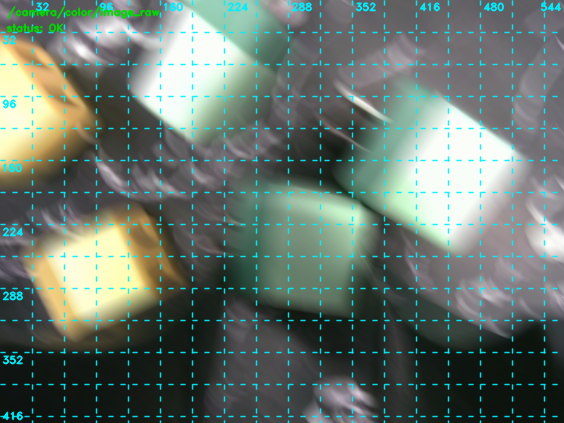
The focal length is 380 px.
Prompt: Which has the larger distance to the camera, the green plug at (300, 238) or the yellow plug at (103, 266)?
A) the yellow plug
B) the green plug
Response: A) the yellow plug

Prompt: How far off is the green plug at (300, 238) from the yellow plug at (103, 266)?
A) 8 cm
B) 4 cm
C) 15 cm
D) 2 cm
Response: A) 8 cm

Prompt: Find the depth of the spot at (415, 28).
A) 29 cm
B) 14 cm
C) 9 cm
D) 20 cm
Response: B) 14 cm

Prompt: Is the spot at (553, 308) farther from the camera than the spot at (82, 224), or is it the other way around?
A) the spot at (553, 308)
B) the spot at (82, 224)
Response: B) the spot at (82, 224)

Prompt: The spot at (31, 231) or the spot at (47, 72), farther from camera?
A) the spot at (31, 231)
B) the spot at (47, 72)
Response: A) the spot at (31, 231)

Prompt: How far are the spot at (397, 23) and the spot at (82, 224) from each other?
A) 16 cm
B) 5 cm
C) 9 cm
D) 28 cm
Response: A) 16 cm

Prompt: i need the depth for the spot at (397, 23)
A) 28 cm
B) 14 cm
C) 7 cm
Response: B) 14 cm

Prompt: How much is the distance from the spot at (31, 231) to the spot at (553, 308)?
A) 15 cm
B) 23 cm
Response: B) 23 cm

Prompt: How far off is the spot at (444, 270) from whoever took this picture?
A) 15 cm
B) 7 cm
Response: A) 15 cm

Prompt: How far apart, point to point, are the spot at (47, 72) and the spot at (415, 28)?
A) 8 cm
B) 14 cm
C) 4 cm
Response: B) 14 cm

